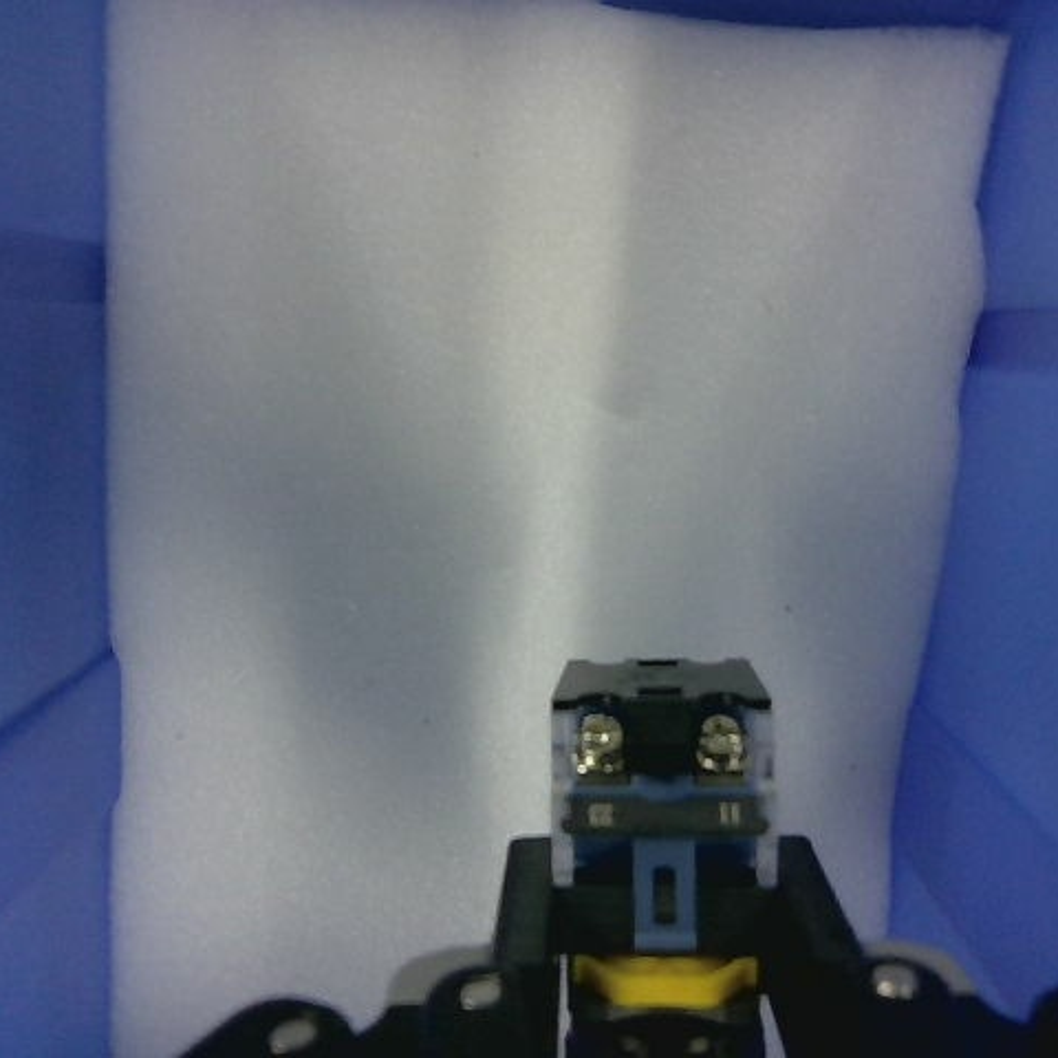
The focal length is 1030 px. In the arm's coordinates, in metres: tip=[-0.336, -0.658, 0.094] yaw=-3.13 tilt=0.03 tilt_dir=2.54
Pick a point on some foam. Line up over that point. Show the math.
Foam: pixel (541, 325)
Where the gripper would land: (657, 898)
Gap right in the picture ≈ -0.016 m
Gap up in the picture ≈ 0.093 m
Picture right, in the arm's axes = (cos(yaw), sin(yaw)) = (cos(-3.13), sin(-3.13)) = (-1.000, -0.012)
Picture up, in the arm's axes = (-sin(yaw), cos(yaw)) = (0.012, -1.000)
Move = gap right × picture right + gap up × picture up = -0.016 × (-1.000, -0.012) + 0.093 × (0.012, -1.000) = (0.017, -0.093) m
Goal = tip + move = (-0.336, -0.658) + (0.017, -0.093) = (-0.319, -0.751) m
Length of the move = √(0.017² + (-0.093)²) = 0.095 m
Lined up before moving (within 0.02 m)? 0.095 ≥ 0.02, so no
